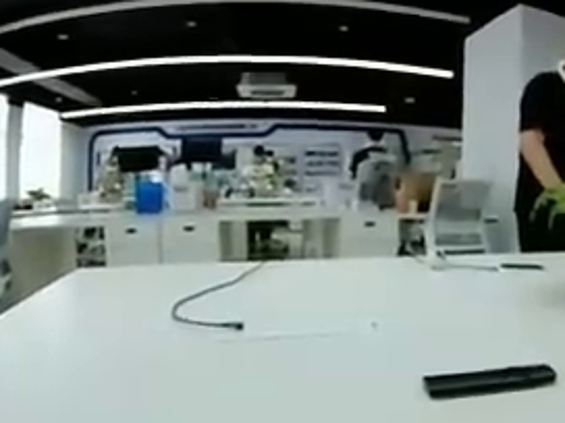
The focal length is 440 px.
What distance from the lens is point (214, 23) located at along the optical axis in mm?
3997

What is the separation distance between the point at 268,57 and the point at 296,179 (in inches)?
57.20

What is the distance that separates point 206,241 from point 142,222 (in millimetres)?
436

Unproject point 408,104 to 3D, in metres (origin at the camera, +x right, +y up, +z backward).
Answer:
(1.493, 1.339, -5.155)

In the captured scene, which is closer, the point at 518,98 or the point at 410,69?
the point at 518,98

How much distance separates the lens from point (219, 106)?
5.402m

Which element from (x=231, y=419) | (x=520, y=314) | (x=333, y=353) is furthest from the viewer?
(x=520, y=314)

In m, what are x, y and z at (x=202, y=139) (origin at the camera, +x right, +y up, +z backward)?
(-1.029, 0.889, -5.427)

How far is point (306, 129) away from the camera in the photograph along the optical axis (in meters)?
5.310

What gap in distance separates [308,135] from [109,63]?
258.7 cm

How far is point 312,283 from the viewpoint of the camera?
92.8 cm

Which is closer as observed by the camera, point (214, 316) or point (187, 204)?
point (214, 316)

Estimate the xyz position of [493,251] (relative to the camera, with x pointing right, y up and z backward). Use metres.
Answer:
(1.441, -0.272, -2.764)

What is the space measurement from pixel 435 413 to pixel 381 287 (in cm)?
51.0

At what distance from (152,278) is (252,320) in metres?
0.421

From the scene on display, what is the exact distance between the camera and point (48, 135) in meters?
5.058

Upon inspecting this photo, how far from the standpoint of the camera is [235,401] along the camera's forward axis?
0.422 meters

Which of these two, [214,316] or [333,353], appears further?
[214,316]

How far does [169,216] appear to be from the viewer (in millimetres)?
2906

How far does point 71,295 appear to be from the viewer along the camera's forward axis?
0.856 m

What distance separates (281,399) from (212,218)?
233.3cm

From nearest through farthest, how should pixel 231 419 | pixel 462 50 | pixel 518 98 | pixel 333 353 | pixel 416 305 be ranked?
pixel 231 419, pixel 333 353, pixel 416 305, pixel 518 98, pixel 462 50

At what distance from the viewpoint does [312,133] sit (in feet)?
17.345
